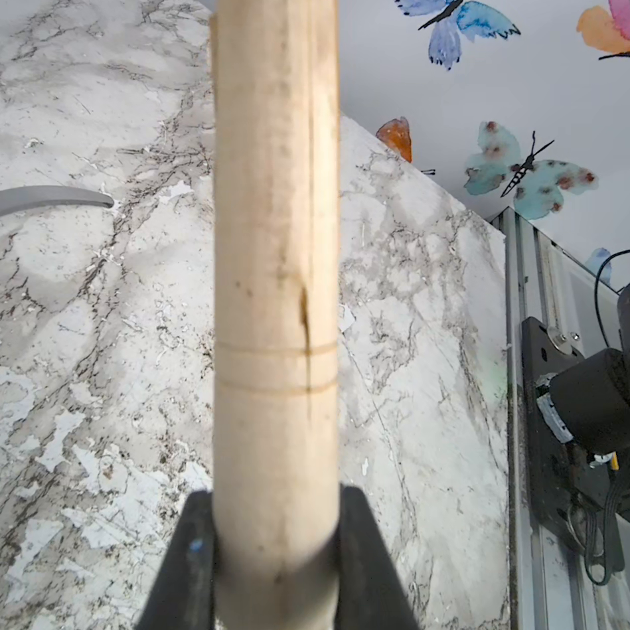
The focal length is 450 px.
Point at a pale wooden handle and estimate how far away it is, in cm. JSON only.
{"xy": [276, 184], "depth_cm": 6.8}
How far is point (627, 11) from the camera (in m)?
0.46
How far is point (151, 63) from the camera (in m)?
0.42
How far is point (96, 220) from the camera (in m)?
0.29
